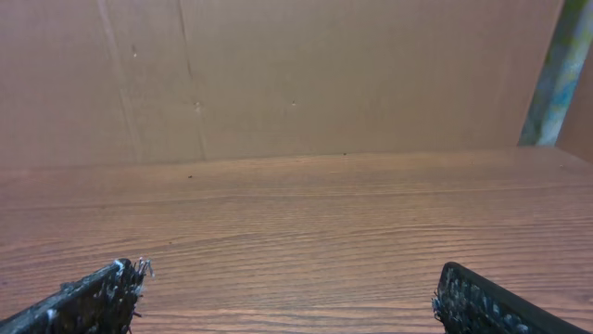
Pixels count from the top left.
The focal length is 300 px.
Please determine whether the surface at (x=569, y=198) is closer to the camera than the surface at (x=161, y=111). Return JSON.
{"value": true}
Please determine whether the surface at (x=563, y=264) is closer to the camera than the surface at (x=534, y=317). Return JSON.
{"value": false}
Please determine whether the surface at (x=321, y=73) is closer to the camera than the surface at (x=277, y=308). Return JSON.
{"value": false}
